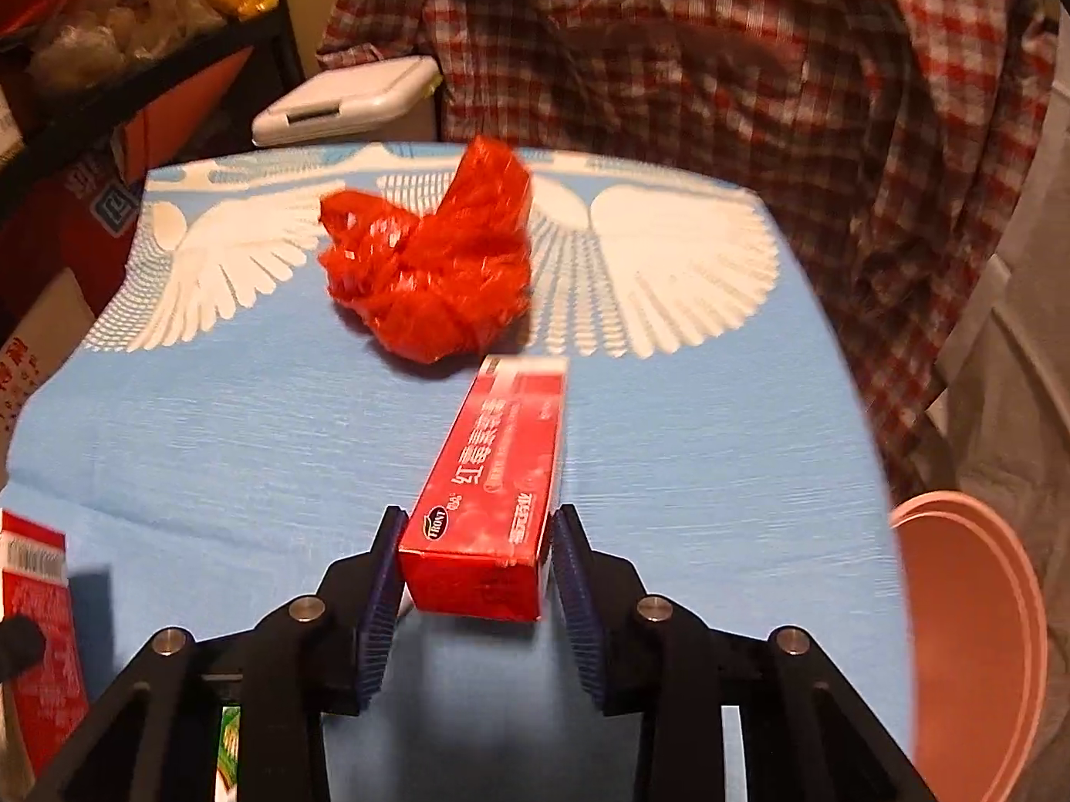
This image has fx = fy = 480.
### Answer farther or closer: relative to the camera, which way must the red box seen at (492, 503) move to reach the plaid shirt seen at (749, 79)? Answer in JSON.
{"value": "farther"}

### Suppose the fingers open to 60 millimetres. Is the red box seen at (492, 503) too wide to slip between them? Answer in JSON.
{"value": false}

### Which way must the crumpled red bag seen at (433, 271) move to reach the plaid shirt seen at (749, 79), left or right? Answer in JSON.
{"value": "right"}

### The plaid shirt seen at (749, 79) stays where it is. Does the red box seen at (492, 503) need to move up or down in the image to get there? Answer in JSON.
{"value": "up"}

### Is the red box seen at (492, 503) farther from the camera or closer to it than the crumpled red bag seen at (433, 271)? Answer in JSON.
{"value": "closer"}

